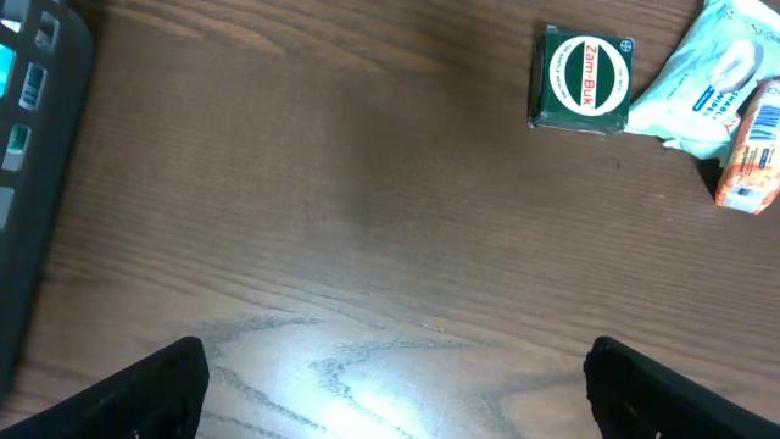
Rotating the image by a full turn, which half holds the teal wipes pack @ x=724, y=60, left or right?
right
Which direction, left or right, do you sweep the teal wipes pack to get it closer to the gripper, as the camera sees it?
left
